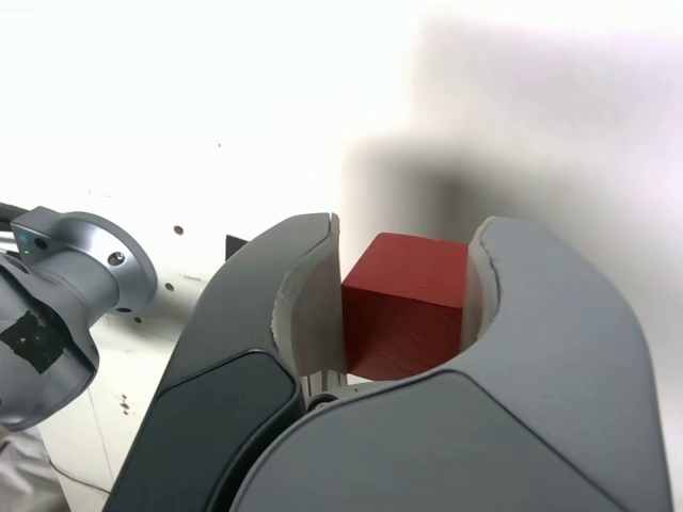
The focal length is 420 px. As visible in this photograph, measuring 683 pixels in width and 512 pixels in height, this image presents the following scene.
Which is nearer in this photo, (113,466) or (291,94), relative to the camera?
(291,94)

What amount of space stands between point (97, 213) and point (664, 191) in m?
0.398

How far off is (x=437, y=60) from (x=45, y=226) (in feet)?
1.065

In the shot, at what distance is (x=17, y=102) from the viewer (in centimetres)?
29.9

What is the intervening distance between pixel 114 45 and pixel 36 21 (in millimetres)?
54

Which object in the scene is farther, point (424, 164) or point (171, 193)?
point (171, 193)

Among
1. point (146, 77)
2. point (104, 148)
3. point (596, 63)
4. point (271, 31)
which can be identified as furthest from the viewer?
point (104, 148)

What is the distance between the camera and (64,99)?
0.289 metres

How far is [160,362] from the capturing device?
1.449 feet

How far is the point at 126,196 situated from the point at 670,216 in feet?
1.211

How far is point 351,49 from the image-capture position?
228 millimetres

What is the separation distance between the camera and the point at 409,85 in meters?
0.232

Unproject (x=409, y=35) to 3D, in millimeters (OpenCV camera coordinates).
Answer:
(37, -116, 218)

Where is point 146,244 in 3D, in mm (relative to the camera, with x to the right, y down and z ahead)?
(-161, -10, 349)

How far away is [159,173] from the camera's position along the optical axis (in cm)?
30.5

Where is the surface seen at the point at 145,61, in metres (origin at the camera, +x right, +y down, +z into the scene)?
(-0.121, -0.123, 0.260)

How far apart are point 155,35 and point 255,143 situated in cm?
8.5

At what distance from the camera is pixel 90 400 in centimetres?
52.8

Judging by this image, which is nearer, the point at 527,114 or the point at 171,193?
the point at 527,114

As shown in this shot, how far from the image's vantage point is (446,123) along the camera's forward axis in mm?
238

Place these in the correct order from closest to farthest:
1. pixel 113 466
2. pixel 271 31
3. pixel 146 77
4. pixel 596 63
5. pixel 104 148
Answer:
pixel 596 63
pixel 271 31
pixel 146 77
pixel 104 148
pixel 113 466

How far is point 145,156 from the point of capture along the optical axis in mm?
300

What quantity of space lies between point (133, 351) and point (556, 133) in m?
0.435
